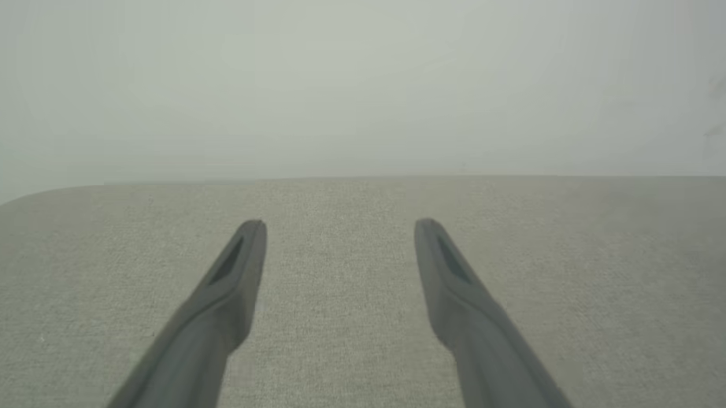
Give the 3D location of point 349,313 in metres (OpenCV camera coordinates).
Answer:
(-0.010, 0.078, 0.282)

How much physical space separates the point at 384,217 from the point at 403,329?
0.15m

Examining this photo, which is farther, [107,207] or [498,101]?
[498,101]

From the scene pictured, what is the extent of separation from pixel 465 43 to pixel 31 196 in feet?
2.05

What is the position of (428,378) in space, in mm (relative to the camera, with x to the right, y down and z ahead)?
(40, 106, 238)

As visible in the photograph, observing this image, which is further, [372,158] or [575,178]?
[372,158]

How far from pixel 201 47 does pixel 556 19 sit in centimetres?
53.3

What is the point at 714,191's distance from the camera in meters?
0.48

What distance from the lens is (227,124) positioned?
622 mm

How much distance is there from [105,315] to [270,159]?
16.38 inches

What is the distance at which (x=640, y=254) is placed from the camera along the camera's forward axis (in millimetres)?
357

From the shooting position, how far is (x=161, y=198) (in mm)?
438

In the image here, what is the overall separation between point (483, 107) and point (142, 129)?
556 millimetres

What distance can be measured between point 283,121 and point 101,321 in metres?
0.42

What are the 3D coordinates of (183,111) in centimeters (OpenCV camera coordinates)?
(-28.5, -14.8, 60.6)

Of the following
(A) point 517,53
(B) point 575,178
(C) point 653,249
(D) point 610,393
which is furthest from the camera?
(A) point 517,53

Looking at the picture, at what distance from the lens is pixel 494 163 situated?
2.304 ft

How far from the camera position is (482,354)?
0.223 feet

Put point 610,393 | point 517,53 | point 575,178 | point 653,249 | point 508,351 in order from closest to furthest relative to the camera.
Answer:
1. point 508,351
2. point 610,393
3. point 653,249
4. point 575,178
5. point 517,53

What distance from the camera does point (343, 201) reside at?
0.43 metres

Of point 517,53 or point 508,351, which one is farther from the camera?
point 517,53

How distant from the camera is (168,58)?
566 millimetres

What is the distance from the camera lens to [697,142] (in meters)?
0.71
